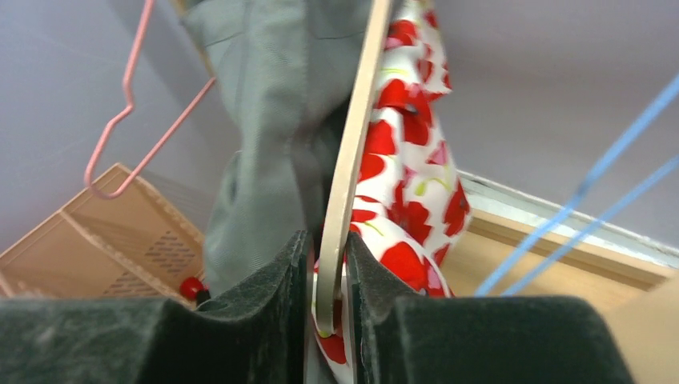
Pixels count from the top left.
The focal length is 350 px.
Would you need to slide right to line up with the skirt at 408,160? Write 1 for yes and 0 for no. 1
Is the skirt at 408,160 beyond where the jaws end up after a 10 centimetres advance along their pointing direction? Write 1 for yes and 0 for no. 0
